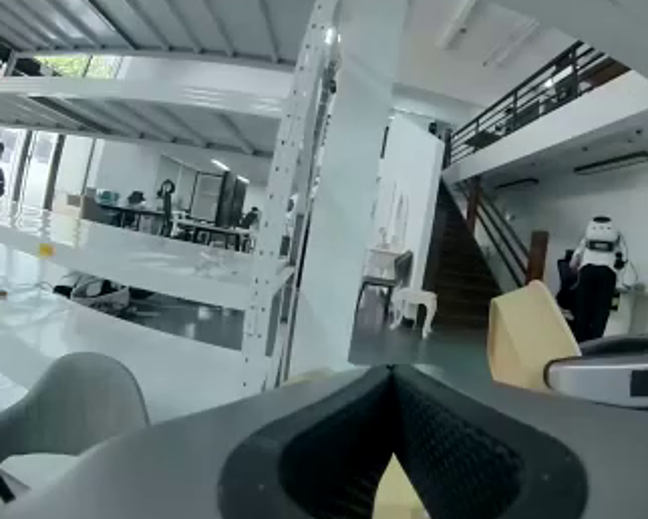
Please tell me the depth of the spot at x=383, y=111 as seen from the camera. (in inches)
Approximately 41.1 inches.
Is it the spot at x=282, y=101 or the spot at x=604, y=5 that's farther from the camera?
The spot at x=604, y=5 is more distant.
Which is nearer to the camera, would you say: the spot at x=168, y=342 or the spot at x=125, y=264?
The spot at x=125, y=264 is closer to the camera.
How far is the spot at x=164, y=264 from me, looking through this camera (inches)?
Maybe 28.7 inches.
Measure how far the spot at x=125, y=264 and the spot at x=282, y=101 are from each other. (in inches)
They're about 20.2 inches apart.
Tell me the distance from the camera to the spot at x=628, y=161. (in inches)
Approximately 94.3 inches.
